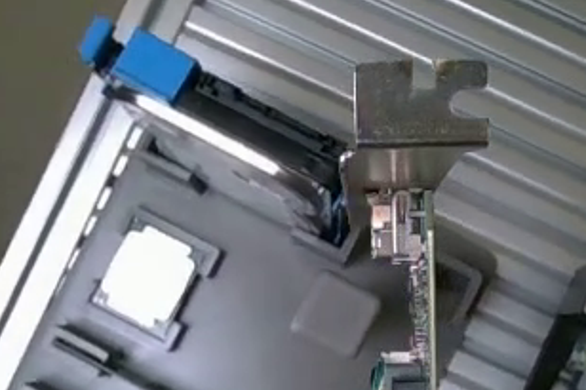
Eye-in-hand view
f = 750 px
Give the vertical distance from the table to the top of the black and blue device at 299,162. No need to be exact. 16 cm.
